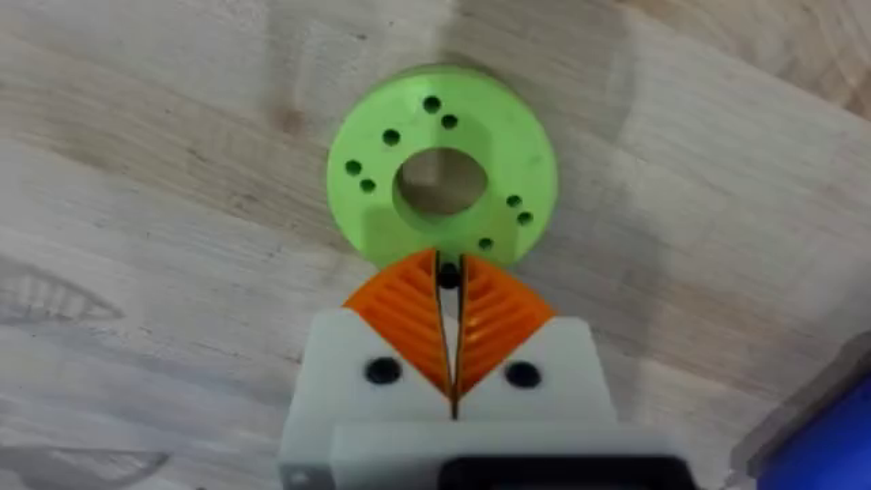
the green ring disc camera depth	174 millimetres
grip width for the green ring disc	84 millimetres
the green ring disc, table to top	25 millimetres
